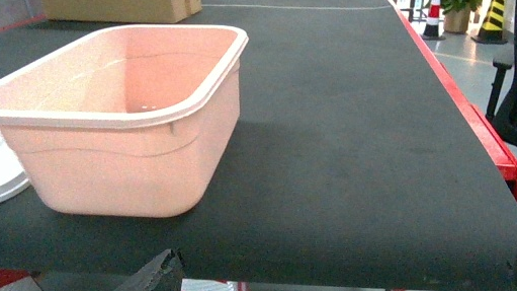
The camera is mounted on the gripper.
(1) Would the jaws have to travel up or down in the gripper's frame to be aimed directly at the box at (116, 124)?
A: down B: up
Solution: A
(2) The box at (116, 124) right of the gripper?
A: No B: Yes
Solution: A
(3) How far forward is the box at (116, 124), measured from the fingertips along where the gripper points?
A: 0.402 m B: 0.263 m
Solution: B
